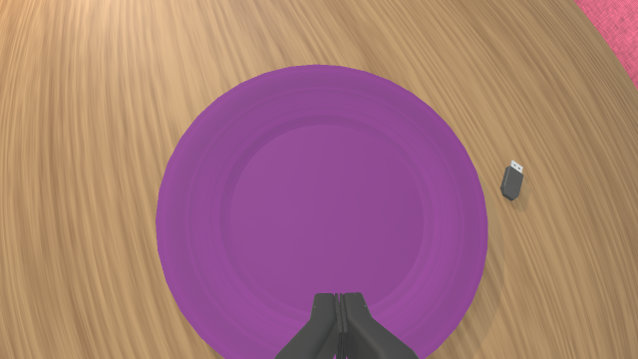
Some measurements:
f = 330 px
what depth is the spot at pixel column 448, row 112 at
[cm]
Around 29.8 centimeters.
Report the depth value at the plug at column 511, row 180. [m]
Around 0.273 meters.
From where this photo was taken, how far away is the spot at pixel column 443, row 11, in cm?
Around 35.3 centimeters.
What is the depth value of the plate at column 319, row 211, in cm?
Around 24.7 centimeters.
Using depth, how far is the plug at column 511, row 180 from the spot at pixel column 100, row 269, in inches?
Around 14.5 inches.
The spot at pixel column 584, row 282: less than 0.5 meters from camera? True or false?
True.
